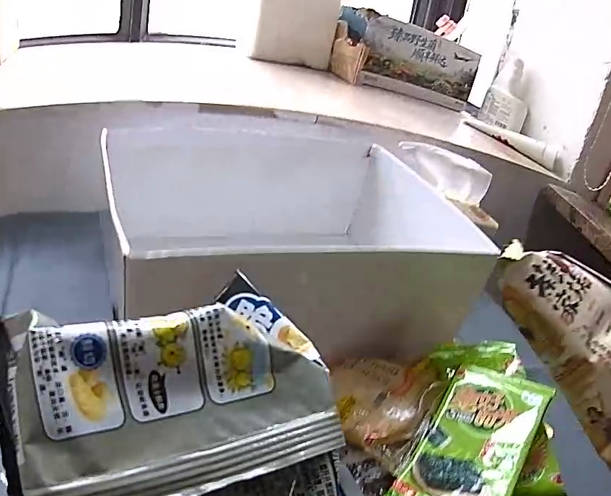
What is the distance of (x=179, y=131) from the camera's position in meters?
0.391

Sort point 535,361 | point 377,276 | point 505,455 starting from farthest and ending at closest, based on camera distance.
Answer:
point 535,361 → point 377,276 → point 505,455

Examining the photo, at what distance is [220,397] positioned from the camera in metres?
0.088

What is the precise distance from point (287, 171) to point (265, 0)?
1.637ft

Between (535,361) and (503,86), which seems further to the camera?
(503,86)

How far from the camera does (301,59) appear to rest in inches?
33.37

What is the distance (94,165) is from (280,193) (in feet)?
0.670

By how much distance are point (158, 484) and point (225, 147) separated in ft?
1.234

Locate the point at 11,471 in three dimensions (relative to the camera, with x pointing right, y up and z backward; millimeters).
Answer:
(-55, -41, -62)

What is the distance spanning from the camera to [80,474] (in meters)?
0.066

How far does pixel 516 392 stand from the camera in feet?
0.888

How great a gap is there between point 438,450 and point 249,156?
1.028 ft

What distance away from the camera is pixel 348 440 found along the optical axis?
0.894 ft

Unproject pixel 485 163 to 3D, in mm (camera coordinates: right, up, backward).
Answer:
(287, 145, -659)

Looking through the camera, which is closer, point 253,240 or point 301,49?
point 253,240

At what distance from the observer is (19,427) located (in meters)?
0.065

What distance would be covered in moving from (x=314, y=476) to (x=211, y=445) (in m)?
0.025

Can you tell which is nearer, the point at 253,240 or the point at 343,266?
the point at 343,266

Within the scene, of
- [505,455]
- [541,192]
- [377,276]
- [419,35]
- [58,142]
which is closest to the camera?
[505,455]

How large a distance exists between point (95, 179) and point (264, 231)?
19.7cm

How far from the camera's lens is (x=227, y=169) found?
16.87 inches

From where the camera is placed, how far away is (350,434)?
27.1cm

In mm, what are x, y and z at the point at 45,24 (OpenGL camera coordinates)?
(-516, 538, -773)
